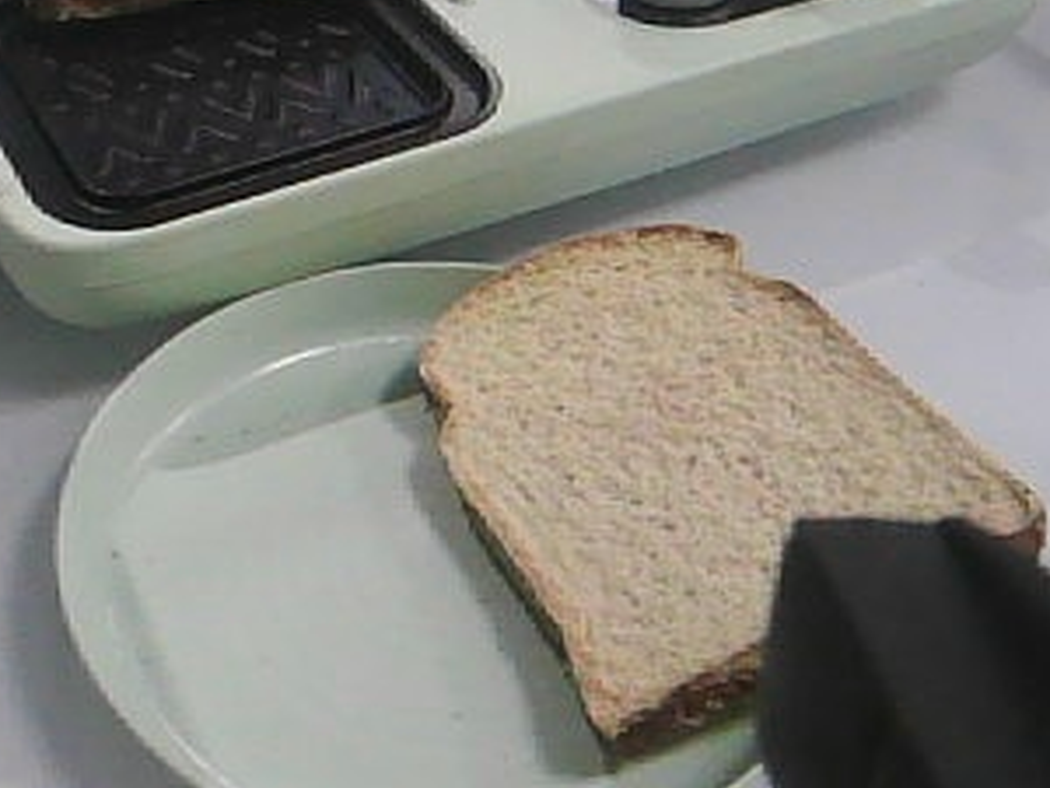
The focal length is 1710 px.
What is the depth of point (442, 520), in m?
0.431
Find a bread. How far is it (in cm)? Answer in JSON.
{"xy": [649, 401], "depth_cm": 42.9}
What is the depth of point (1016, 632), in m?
0.089
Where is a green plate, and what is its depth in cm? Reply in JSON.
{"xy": [292, 611], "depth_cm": 40.7}
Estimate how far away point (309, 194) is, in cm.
44.7
